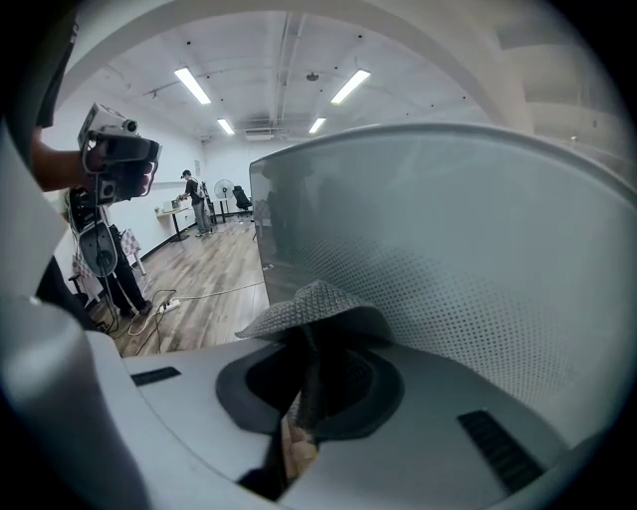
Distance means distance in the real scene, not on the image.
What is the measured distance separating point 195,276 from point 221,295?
0.694 m

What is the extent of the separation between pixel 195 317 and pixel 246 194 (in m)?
4.819

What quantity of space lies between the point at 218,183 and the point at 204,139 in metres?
1.720

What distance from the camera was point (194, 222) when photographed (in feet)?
13.228

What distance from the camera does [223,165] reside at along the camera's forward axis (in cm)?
423.9

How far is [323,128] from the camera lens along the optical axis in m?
4.260

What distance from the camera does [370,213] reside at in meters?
0.075

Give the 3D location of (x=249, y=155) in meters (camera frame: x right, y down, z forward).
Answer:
(-2.371, -3.399, 4.382)

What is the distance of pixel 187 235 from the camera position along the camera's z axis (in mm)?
3213

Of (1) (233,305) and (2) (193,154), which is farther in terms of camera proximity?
(2) (193,154)

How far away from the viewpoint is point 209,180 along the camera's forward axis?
4.241 meters

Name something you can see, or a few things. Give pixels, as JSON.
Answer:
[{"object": "cloth", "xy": [313, 309]}]

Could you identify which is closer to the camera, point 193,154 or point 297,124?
point 193,154

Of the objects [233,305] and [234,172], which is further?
[234,172]

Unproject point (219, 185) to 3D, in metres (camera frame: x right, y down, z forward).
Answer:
(-3.300, -2.301, 4.256)

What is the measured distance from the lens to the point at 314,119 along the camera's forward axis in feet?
13.271

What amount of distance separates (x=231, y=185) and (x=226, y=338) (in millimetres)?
5072

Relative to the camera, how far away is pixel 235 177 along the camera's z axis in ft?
14.784
